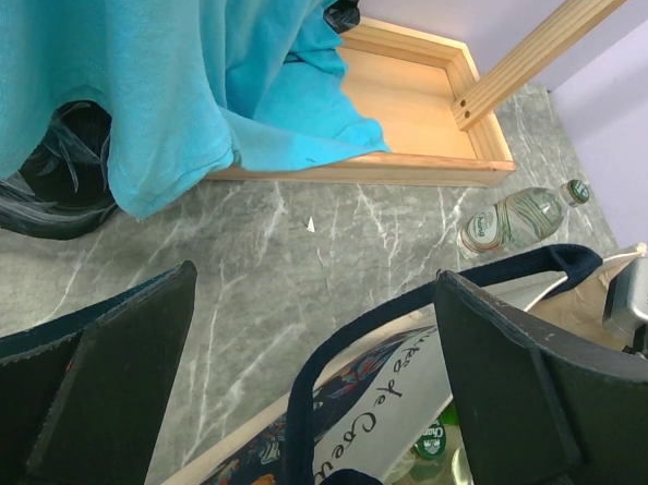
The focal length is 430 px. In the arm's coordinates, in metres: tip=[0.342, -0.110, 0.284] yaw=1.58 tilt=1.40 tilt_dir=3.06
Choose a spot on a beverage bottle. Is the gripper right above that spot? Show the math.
Beverage bottle: pixel (531, 213)
Going straight down, the gripper lands at: (183, 381)
Error right in the image ≈ 0.329 m
Error up in the image ≈ 0.188 m
Image right, in the arm's axes = (cos(yaw), sin(yaw)) = (cos(1.58), sin(1.58)) = (-0.009, 1.000)
Image up, in the arm's axes = (-sin(yaw), cos(yaw)) = (-1.000, -0.009)
Move = error right × image right + error up × image up = 0.329 × (-0.009, 1.000) + 0.188 × (-1.000, -0.009) = (-0.191, 0.327) m
New position = tip + move = (0.342, -0.110) + (-0.191, 0.327) = (0.151, 0.217) m
Length of the move = √((-0.191)² + 0.327²) = 0.379 m
Lined up (within 0.02 m)? 0.379 ≥ 0.02, so no
